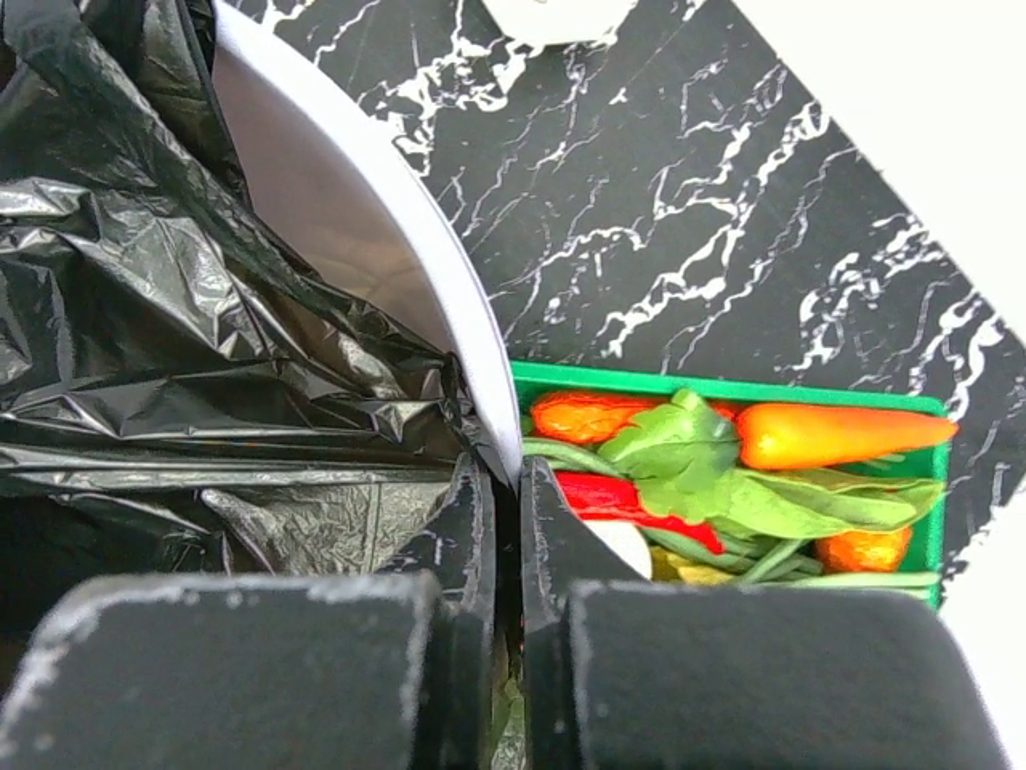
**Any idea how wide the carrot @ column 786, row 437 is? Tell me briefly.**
About 37 millimeters.

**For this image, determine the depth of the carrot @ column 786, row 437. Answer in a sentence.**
It's 414 millimeters away.

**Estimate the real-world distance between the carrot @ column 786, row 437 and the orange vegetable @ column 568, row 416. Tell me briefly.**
147 millimeters or so.

